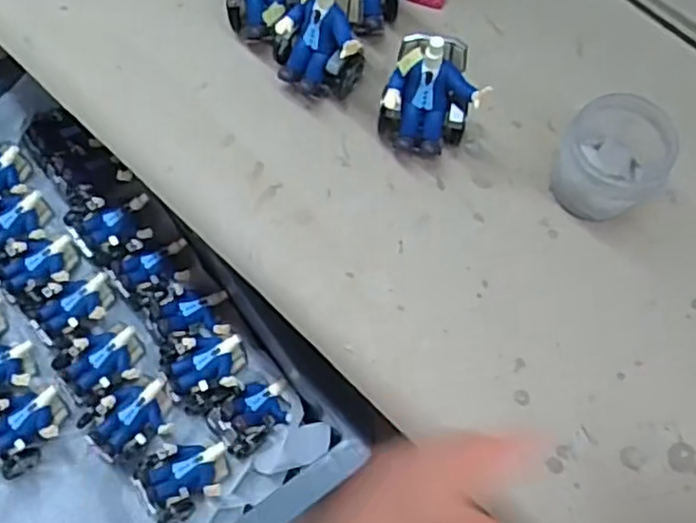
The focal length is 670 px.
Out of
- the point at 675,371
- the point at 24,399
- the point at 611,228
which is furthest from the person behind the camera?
the point at 24,399

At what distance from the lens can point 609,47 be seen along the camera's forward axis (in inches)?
16.01

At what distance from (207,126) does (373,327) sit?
153 mm

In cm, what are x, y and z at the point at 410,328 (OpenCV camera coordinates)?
(3.2, 3.4, 34.6)

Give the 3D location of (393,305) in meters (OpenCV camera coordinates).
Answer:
(0.024, 0.023, 0.351)

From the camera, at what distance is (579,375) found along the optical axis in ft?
1.109

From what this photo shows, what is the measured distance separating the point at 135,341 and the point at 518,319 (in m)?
0.313

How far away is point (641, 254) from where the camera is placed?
0.365 meters

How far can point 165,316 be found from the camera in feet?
1.686

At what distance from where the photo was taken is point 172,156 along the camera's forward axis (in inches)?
15.11

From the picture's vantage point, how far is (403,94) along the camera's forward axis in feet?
1.175

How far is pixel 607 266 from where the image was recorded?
36.2 cm

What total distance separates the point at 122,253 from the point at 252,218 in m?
0.217

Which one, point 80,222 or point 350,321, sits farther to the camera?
point 80,222

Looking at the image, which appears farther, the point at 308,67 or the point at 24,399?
the point at 24,399

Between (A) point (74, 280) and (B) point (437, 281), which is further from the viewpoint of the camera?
(A) point (74, 280)

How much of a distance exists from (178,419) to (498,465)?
27.1 cm

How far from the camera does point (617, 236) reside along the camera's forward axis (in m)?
0.370

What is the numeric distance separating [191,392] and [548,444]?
0.920 ft

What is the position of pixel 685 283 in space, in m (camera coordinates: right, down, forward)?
(0.179, 0.012, 0.358)

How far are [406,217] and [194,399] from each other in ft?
0.781

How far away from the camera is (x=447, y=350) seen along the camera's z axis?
0.342 metres

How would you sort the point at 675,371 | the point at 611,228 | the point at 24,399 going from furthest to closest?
the point at 24,399
the point at 611,228
the point at 675,371
